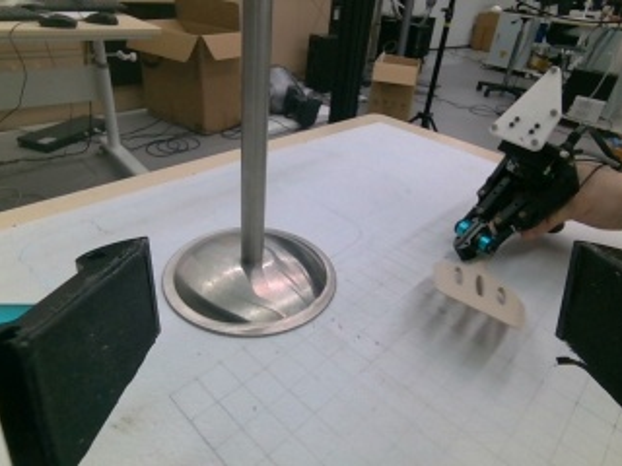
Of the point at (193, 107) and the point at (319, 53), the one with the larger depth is the point at (319, 53).
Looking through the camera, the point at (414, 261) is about 41.9cm away.
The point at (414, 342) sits 32.3cm from the camera.
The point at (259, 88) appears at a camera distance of 28.0cm.
